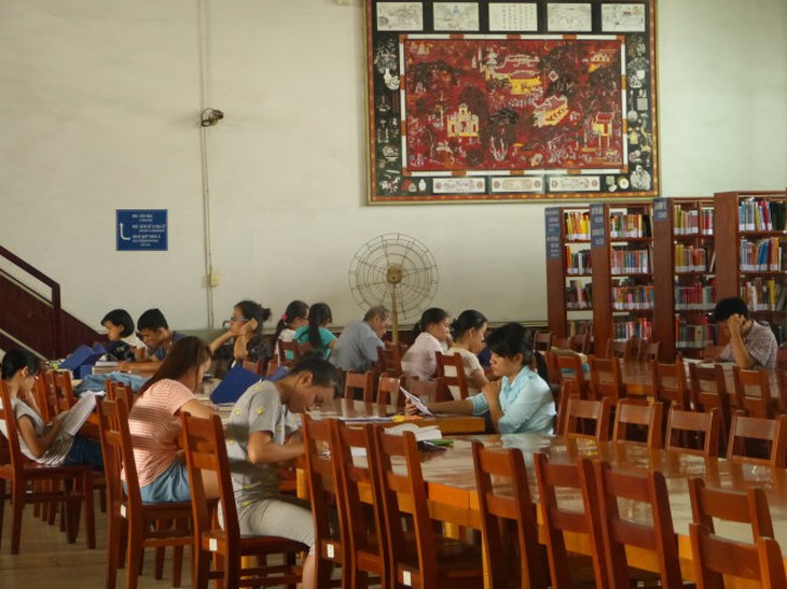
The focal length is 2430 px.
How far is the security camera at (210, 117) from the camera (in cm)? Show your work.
Endpoints: (200, 116), (224, 116)
Real span: about 23.1 cm
Span in pixels = 224 - 200 = 24 px
Depth = focal length * real span / span in pixels = 2430 * 23.1 / 24 = 2338.9 cm
